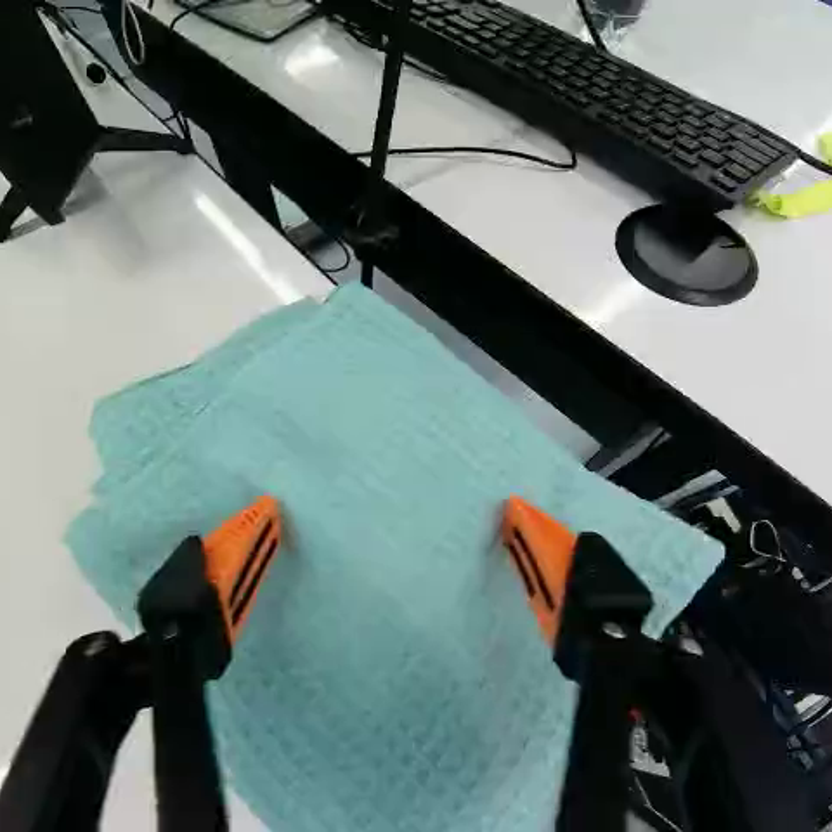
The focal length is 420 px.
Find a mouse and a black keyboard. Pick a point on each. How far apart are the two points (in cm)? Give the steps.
Mouse: pixel (680, 250), depth ≈ 26.7 cm
Black keyboard: pixel (666, 139), depth ≈ 27.7 cm
Offset in the image plane ≈ 8.1 cm
Depth offset = 27.7 - 26.7 = 1.0 cm
Total distance = √(offset in the image plane² + depth offset²) = √(8.1² + 1.0²) = 8.2 cm
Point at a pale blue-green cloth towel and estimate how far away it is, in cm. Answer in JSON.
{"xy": [392, 697], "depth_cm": 15.4}
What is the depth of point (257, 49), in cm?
37.8
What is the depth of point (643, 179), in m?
0.29
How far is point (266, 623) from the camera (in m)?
0.16
